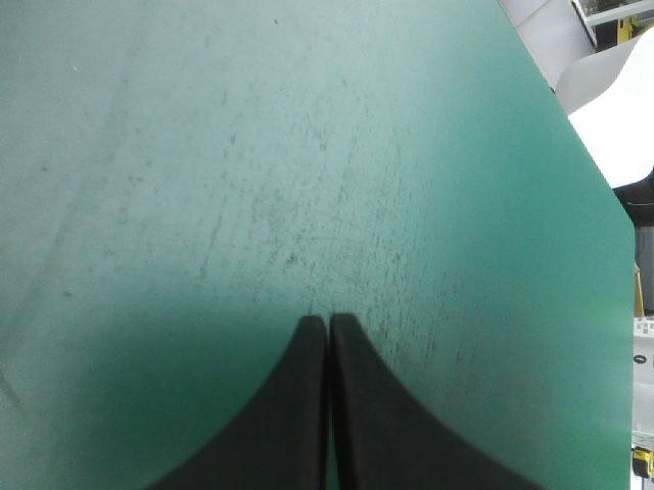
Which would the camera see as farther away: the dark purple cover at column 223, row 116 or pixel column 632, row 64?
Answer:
not in this picture
